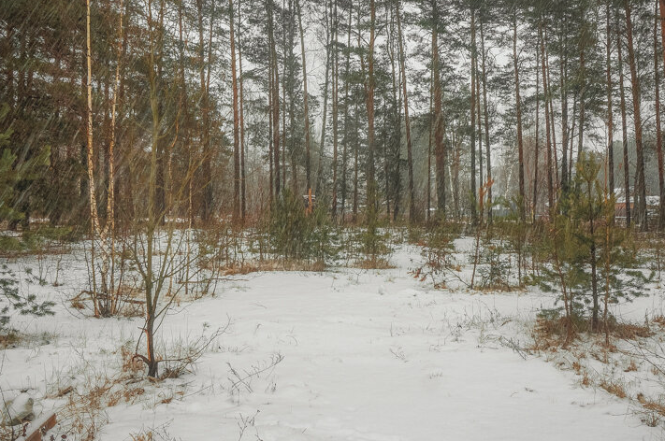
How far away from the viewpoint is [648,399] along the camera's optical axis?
3.35m

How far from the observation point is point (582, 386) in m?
3.58

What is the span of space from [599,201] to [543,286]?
49.0 inches

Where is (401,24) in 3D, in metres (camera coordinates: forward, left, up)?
(19.03, -3.55, 10.05)

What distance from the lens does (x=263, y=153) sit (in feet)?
91.4

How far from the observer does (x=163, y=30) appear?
3961 millimetres

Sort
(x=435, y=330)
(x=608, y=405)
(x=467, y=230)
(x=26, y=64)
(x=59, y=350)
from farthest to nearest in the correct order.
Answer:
(x=467, y=230) → (x=26, y=64) → (x=435, y=330) → (x=59, y=350) → (x=608, y=405)

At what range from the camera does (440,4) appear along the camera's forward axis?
667 inches

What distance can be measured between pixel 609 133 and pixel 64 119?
21.3 metres

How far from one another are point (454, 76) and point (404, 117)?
10.8 feet

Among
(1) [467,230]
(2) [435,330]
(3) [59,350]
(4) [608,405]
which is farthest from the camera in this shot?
(1) [467,230]

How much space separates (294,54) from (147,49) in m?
17.2

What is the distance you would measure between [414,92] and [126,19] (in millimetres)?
16491

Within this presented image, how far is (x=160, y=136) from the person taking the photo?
3.28 metres

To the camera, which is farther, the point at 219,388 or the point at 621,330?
the point at 621,330

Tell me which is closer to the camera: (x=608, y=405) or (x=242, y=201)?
(x=608, y=405)

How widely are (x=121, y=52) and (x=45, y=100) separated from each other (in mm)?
4907

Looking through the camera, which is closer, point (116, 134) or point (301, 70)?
point (116, 134)

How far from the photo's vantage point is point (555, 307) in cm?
635

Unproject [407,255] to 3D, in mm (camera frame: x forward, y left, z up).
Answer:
(11843, -2361, -1079)

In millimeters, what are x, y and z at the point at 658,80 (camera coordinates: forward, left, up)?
(15690, -13789, 5931)

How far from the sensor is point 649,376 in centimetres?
376

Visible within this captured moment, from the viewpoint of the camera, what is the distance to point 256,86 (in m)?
21.0
